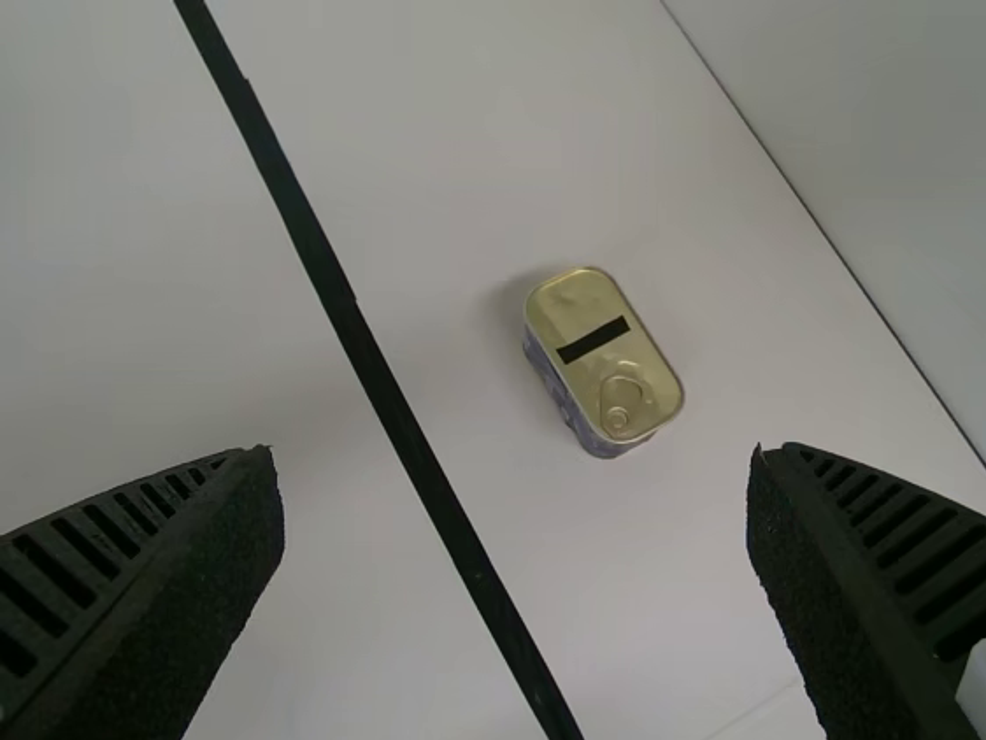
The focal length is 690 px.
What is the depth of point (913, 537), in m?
0.09
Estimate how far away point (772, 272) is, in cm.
45.8
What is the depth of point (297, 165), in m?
0.43
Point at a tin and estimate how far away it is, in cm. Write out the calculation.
Pixel: (614, 386)
Edges: (546, 283), (647, 439)
Size in pixels = √((647 − 546)² + (439 − 283)²) = 186 px
Actual size ≈ 10.2 cm
Depth = focal length × actual size / size in pixels = 690 × 10.2 / 186 = 37.8 cm
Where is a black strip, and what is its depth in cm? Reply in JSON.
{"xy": [321, 263], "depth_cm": 41.7}
